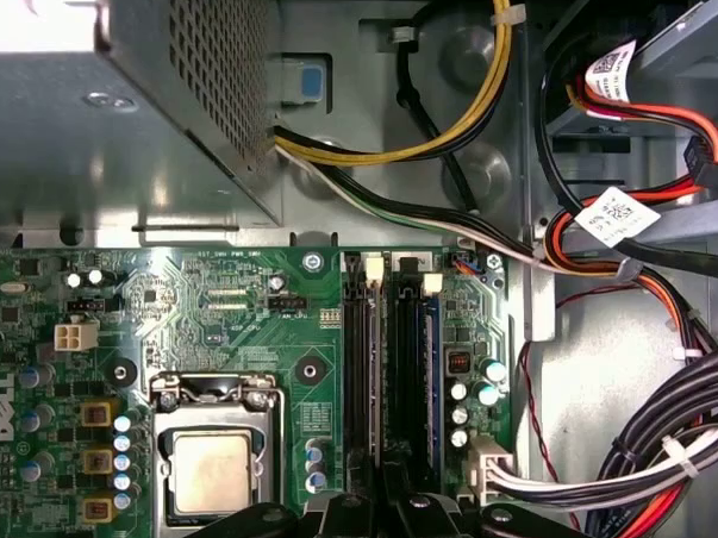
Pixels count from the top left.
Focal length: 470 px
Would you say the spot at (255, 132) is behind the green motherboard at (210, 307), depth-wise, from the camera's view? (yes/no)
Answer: no
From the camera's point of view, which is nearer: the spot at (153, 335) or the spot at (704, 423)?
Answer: Pretty sure it's the spot at (704, 423).
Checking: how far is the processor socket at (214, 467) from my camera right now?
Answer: About 179 mm.
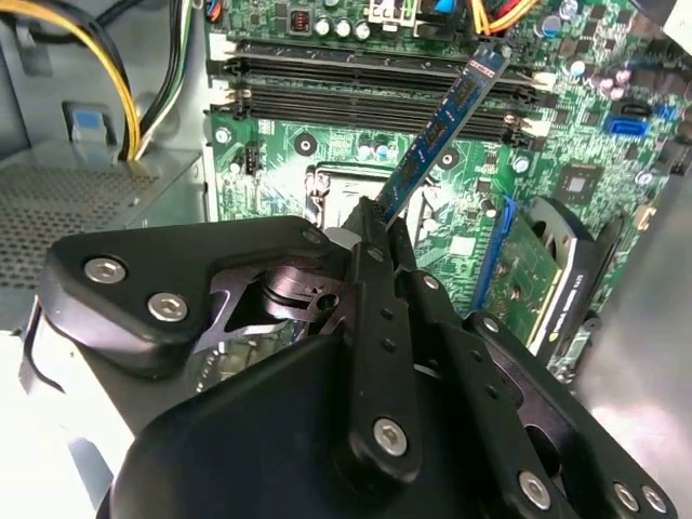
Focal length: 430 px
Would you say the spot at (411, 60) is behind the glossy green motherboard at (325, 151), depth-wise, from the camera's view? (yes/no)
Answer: no
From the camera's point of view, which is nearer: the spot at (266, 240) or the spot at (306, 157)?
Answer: Pretty sure it's the spot at (266, 240).
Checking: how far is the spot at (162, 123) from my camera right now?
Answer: About 232 mm.
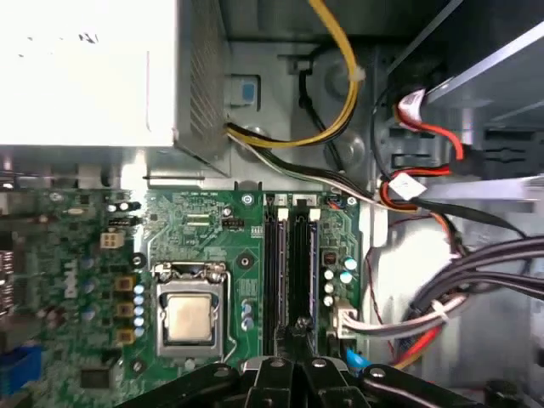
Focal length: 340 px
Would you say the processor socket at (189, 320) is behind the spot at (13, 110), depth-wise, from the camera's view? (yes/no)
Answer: yes
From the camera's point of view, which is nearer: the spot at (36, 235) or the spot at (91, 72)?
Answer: Pretty sure it's the spot at (91, 72).
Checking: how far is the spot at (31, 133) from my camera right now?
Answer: About 92 mm.
